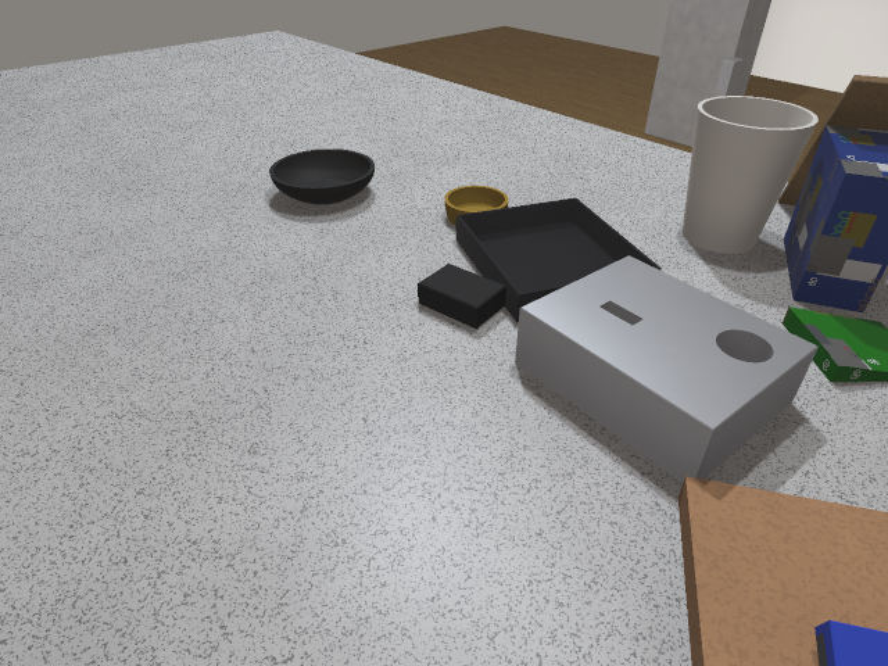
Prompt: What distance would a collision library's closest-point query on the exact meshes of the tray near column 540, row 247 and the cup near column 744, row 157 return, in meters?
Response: roughly 0.064 meters

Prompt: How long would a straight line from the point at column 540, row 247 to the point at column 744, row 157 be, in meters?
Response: roughly 0.143 meters

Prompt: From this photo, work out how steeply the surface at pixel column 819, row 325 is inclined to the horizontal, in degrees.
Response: roughly 11 deg

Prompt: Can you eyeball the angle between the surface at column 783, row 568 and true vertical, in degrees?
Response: roughly 90 deg

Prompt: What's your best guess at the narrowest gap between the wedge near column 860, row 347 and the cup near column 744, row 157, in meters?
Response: roughly 0.084 meters

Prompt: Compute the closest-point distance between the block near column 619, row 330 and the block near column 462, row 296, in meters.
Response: roughly 0.036 meters

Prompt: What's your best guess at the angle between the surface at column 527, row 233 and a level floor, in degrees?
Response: roughly 2 deg

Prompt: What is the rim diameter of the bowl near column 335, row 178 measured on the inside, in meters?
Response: roughly 0.081 meters

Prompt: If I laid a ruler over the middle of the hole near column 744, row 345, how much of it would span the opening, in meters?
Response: roughly 0.026 meters

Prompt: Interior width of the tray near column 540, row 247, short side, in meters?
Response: roughly 0.095 meters

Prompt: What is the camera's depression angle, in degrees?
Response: roughly 37 deg

